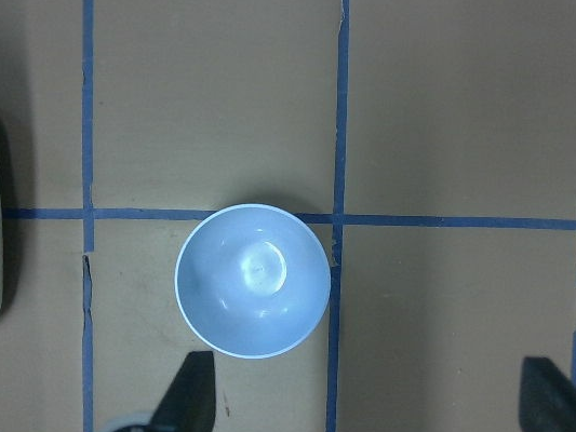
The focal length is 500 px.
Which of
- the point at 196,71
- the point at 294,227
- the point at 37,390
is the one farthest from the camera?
the point at 37,390

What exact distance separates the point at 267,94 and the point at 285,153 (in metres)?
0.059

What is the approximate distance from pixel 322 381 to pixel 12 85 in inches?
16.20

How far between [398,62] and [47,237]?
14.77 inches

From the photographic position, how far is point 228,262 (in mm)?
479

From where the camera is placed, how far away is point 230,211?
1.426ft

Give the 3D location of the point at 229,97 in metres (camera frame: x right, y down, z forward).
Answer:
(-0.055, -0.112, 0.475)

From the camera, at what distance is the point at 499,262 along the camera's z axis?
0.478 meters

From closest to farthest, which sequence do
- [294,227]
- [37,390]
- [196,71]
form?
[294,227], [196,71], [37,390]

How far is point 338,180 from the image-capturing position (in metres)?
0.479

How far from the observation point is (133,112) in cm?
47.9

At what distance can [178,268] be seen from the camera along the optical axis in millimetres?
439

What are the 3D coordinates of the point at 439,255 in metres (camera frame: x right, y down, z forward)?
(0.146, 0.038, 0.480)

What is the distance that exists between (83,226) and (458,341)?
0.381 metres

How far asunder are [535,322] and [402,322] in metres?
0.130

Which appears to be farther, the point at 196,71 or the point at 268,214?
the point at 196,71

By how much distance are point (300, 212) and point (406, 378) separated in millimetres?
195

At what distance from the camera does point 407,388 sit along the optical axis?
0.494 meters

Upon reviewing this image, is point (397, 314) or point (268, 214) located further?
point (397, 314)

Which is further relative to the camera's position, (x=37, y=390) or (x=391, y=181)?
(x=37, y=390)

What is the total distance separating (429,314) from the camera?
0.486 metres

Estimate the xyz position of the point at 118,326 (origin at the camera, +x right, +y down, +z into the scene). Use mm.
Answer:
(-166, 108, 500)

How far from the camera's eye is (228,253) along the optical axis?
0.476 metres
